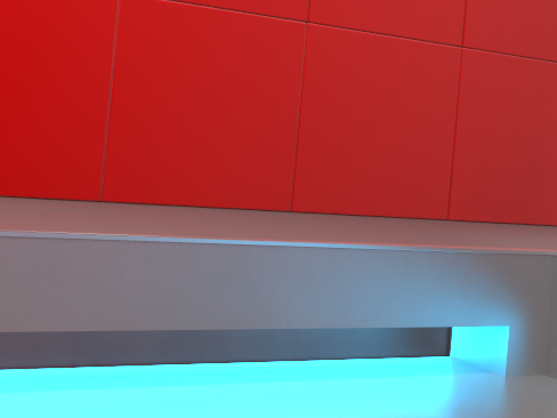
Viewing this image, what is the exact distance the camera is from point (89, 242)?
1626 millimetres

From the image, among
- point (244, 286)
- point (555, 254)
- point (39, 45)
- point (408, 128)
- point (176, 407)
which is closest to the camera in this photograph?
point (176, 407)

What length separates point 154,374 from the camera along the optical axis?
5.98ft

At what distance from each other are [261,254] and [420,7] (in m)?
1.28

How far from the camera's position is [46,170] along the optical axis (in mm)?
2387

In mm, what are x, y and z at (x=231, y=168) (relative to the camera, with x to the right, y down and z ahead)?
(-119, -103, 2581)

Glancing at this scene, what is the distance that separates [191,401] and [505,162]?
1590 mm

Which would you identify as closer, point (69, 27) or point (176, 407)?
point (176, 407)

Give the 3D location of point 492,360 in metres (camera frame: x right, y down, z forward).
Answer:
(0.43, 0.31, 2.04)

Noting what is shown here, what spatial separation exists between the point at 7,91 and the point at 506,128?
142 centimetres

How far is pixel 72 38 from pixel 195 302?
93 cm

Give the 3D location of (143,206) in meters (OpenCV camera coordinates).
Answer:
(-0.32, -0.01, 2.44)

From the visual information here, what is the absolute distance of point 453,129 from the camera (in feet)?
9.39

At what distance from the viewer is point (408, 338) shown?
2136 mm

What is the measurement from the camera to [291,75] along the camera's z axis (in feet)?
8.63

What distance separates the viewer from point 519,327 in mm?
2010

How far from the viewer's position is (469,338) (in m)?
2.11

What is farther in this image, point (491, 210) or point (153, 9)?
point (491, 210)

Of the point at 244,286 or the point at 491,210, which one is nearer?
the point at 244,286

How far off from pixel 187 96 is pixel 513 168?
1035 mm

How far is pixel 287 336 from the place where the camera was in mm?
2014

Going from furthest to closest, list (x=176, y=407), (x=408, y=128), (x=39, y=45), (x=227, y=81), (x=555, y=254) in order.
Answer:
1. (x=408, y=128)
2. (x=227, y=81)
3. (x=39, y=45)
4. (x=555, y=254)
5. (x=176, y=407)

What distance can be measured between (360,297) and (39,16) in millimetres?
1047
